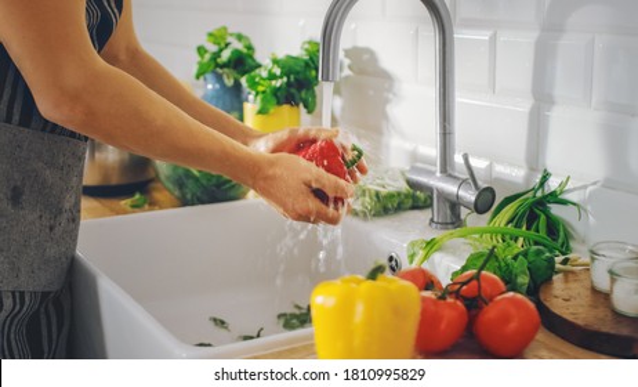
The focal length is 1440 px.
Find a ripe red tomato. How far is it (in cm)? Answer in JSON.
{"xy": [507, 325], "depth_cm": 125.8}
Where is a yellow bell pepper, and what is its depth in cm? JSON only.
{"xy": [365, 317], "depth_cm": 120.1}
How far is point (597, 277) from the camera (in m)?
1.379
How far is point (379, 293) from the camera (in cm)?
119.9
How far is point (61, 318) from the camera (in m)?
1.615
